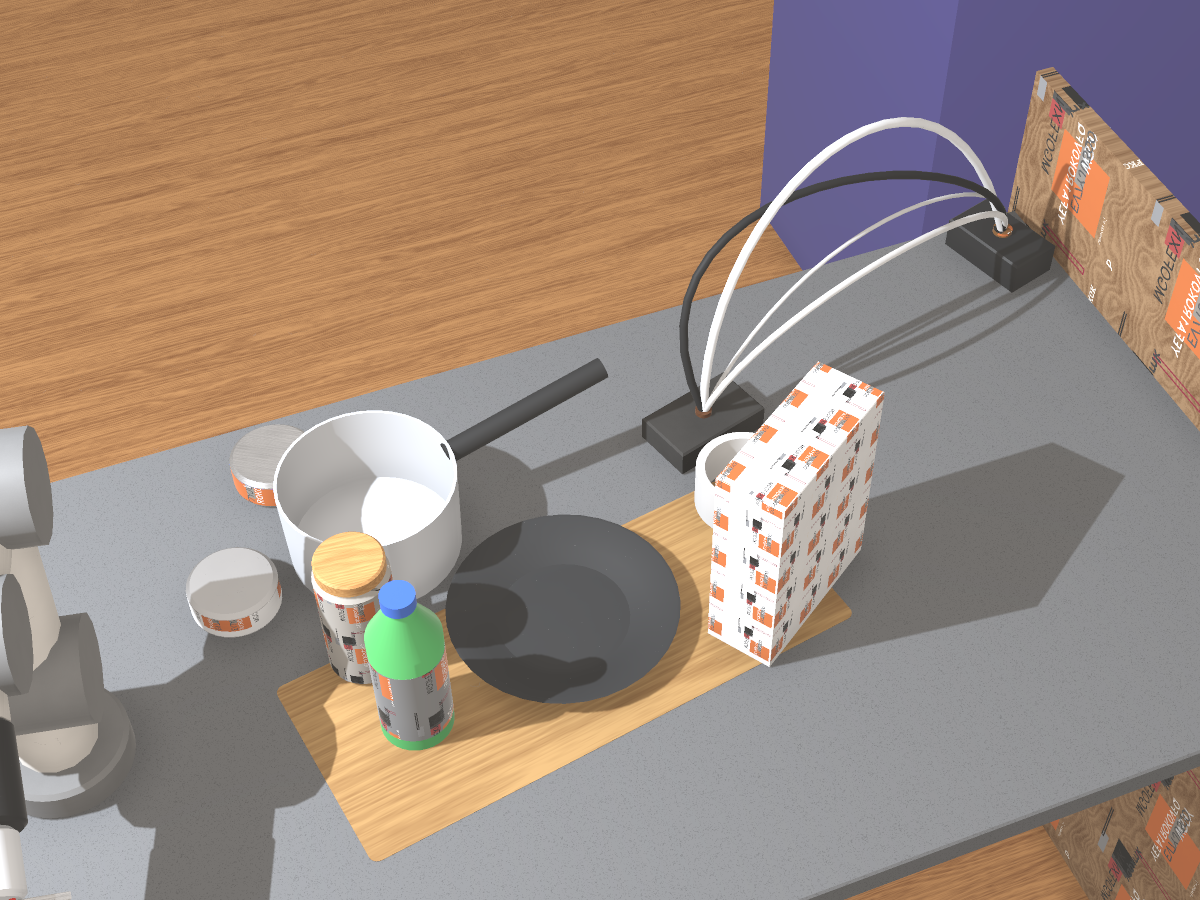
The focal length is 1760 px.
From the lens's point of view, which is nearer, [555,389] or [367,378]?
[555,389]

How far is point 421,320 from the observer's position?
3.107m

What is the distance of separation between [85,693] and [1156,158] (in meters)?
1.960

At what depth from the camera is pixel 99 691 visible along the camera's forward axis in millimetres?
1477

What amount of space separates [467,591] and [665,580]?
18.4 centimetres

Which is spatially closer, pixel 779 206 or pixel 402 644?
pixel 402 644

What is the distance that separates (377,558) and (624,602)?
25.9 centimetres

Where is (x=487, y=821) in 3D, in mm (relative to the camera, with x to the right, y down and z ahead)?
(-96, 315, 1499)

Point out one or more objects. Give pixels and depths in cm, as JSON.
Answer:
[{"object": "can", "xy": [234, 592], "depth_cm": 162.2}, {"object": "pot", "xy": [394, 482], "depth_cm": 174.9}]

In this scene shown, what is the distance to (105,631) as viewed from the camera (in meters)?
1.638

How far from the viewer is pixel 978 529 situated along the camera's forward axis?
170.3cm

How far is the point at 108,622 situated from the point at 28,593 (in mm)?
273

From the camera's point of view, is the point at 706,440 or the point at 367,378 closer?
the point at 706,440

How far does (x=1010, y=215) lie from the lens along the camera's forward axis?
6.396 feet

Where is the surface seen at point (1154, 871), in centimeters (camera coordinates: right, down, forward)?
(67.5, 51.3, 214.8)

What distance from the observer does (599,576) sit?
65.59 inches

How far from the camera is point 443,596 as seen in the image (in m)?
1.659

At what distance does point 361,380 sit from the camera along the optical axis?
9.880 ft
